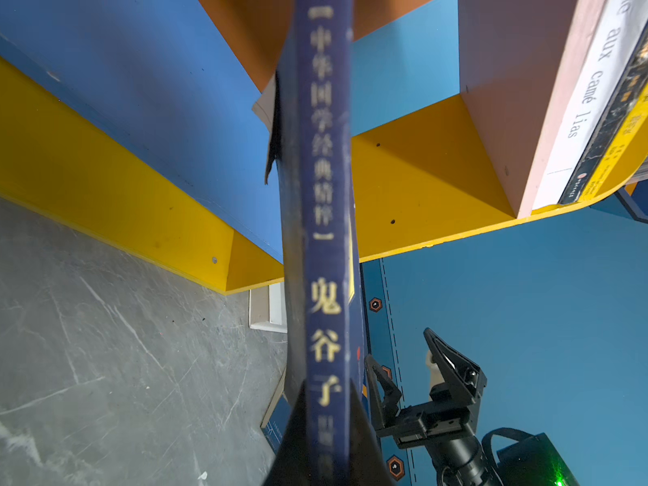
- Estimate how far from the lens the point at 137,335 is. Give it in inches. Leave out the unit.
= 11.6
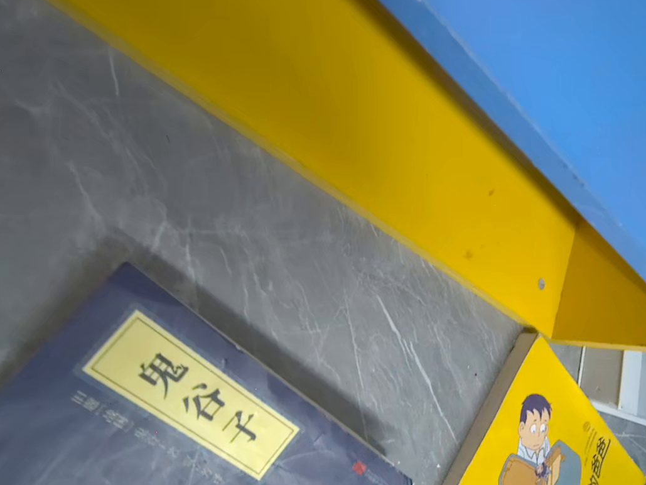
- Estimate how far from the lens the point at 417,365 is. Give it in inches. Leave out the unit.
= 11.1
